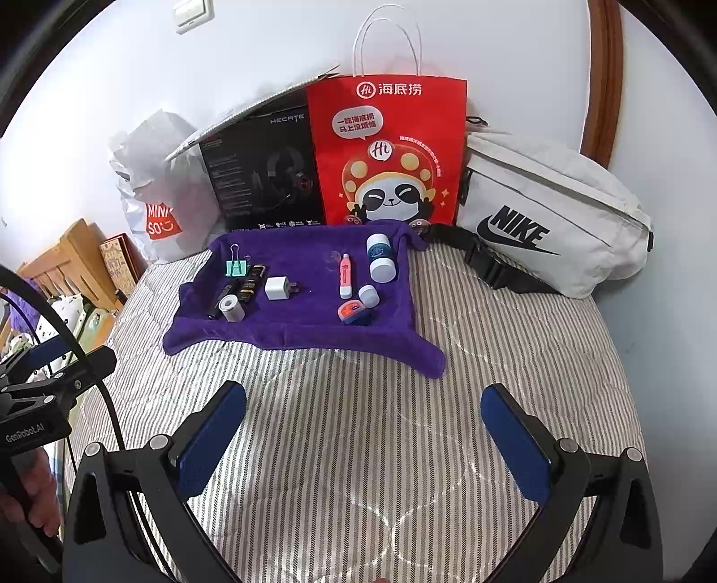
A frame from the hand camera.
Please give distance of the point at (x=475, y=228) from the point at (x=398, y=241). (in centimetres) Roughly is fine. About 14 centimetres
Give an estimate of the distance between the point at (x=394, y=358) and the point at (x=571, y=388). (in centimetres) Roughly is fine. About 24 centimetres
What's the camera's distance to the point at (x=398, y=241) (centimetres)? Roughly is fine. About 41 centimetres
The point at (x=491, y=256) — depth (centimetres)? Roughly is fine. About 37 centimetres
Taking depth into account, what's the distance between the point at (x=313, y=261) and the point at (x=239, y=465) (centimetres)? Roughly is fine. About 32 centimetres
